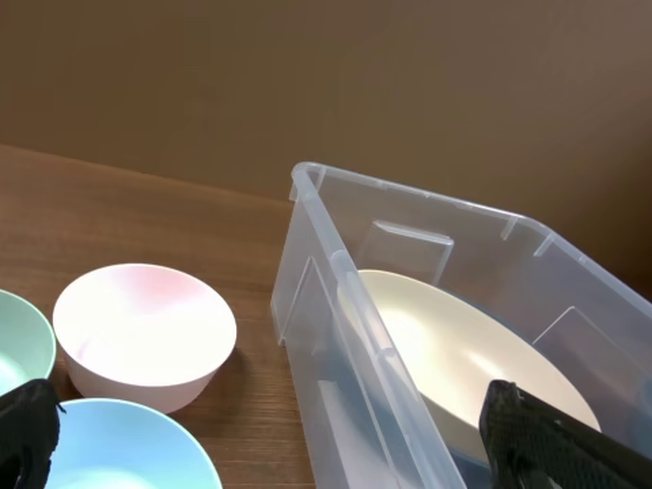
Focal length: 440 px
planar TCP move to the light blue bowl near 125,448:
8.0cm to the left / 13.2cm down
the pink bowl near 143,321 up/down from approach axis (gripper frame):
13.2cm down
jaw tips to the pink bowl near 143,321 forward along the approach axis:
21.2cm
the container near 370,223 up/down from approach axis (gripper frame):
9.3cm down
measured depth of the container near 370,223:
41.9cm
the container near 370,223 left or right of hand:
right
